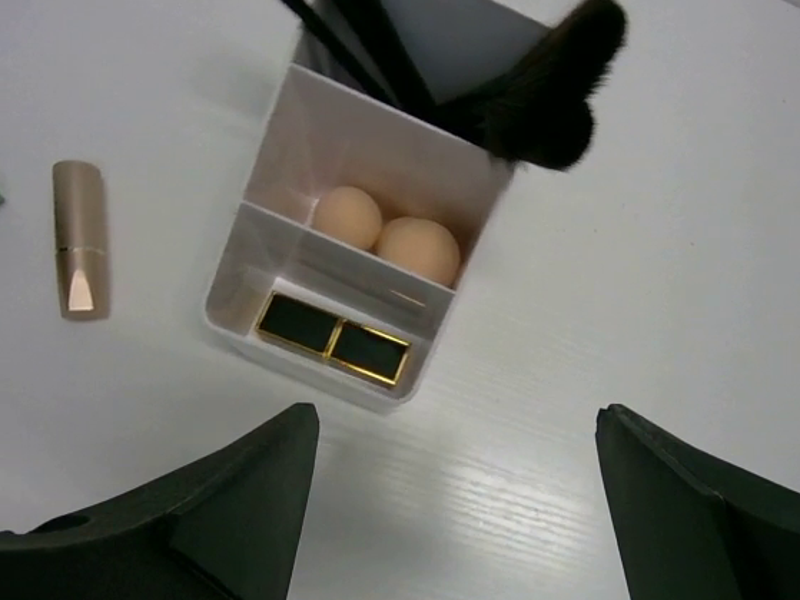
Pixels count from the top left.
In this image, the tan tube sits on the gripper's left.
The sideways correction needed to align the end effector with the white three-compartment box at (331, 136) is 5.5 centimeters to the left.
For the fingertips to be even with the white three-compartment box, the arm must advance 14.4 centimeters.
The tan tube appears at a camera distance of 27.2 centimeters.
